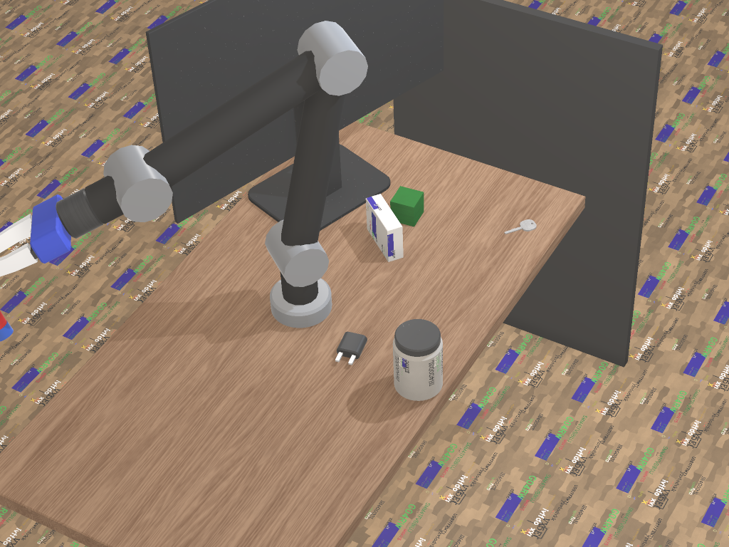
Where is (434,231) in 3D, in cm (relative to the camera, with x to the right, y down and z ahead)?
(12.2, -7.4, 278.6)

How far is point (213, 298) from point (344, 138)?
1.556 feet

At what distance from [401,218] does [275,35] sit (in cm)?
41.4

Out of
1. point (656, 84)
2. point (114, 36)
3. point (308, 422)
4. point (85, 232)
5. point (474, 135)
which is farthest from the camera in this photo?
point (114, 36)

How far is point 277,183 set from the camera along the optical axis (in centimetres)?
288.1

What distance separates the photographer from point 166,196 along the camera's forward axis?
228.3cm

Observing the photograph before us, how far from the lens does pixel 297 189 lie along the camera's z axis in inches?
97.19

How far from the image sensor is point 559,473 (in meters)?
3.28

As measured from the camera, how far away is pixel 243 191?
3.97 metres

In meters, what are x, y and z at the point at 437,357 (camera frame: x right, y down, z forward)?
(0.112, 0.128, 2.441)

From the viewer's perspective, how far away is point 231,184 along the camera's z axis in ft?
8.85

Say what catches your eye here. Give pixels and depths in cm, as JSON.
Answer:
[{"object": "cube", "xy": [408, 205], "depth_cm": 277.0}, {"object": "key", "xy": [524, 226], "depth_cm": 278.2}]

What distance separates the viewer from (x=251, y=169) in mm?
2713

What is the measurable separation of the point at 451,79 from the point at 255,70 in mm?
721

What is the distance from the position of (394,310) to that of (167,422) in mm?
426

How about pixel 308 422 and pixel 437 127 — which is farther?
pixel 437 127

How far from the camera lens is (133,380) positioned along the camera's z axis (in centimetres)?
255.0

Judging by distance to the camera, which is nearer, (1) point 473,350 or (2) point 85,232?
(2) point 85,232
